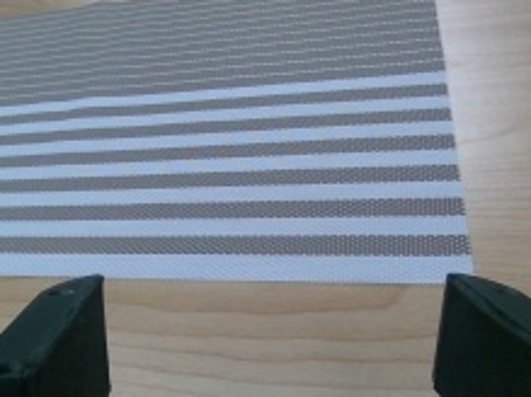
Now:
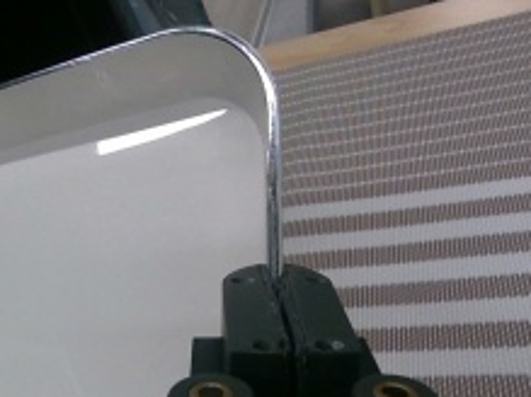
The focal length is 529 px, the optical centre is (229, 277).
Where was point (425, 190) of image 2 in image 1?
[179, 91]
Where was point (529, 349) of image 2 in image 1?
[193, 189]
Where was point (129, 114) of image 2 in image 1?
out of view
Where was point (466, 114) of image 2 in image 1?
[232, 44]
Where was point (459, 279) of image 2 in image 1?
[173, 148]
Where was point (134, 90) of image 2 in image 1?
out of view
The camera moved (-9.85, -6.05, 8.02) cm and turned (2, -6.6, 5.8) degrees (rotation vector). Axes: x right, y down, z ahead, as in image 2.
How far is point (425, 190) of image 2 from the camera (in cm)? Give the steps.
In image 1: (179, 91)
Lens distortion: small
Without the rotation = (179, 91) rotated by (-2, 6.6, -5.8) degrees = (223, 115)
Parallax in x = 223 - 425 = -202 px
Pixels from centre = 223 - 229 = -6 px
Depth = (focal length * move right - pixels from centre * move ahead) / parallax = (529 * (-9.85) - (-6) * 8.02) / (-202) = (-5210.65 - (-48.12)) / (-202) = -5162.53 / (-202) = 25.6 cm
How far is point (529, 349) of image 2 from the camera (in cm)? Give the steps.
In image 1: (193, 189)
Lens distortion: small
Without the rotation = (193, 189) rotated by (-2, 6.6, -5.8) degrees = (246, 209)
Parallax in x = 246 - 529 = -283 px
Pixels from centre = 246 - 229 = 17 px
Depth = (focal length * move right - pixels from centre * move ahead) / parallax = (529 * (-9.85) - 17 * 8.02) / (-283) = (-5210.65 - 136.34) / (-283) = -5346.99 / (-283) = 18.9 cm
